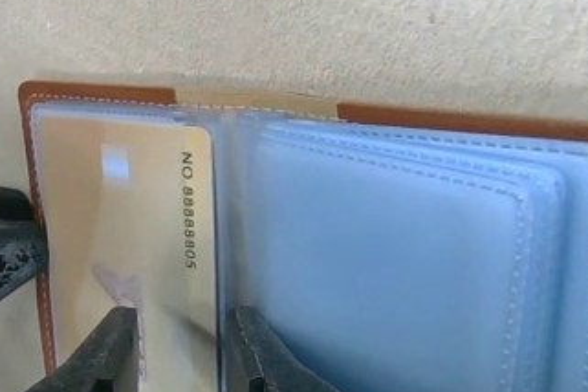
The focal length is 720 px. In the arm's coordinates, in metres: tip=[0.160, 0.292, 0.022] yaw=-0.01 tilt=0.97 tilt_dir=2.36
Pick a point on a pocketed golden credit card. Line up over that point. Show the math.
Pocketed golden credit card: at (125, 185)
Where the gripper would land: (202, 315)
Error right in the picture ≈ -0.022 m
Error up in the picture ≈ 0.025 m
Picture right, in the arm's axes = (cos(yaw), sin(yaw)) = (cos(-0.01), sin(-0.01)) = (1.000, -0.010)
Picture up, in the arm's axes = (-sin(yaw), cos(yaw)) = (0.010, 1.000)
Move = error right * picture right + error up * picture up = -0.022 * (1.000, -0.010) + 0.025 * (0.010, 1.000) = (-0.022, 0.025) m
New position = tip + move = (0.160, 0.292) + (-0.022, 0.025) = (0.138, 0.317) m
Length of the move = sqrt((-0.022)^2 + 0.025^2) = 0.033 m
Lined up already (within 0.02 m)? 0.033 >= 0.02, so no
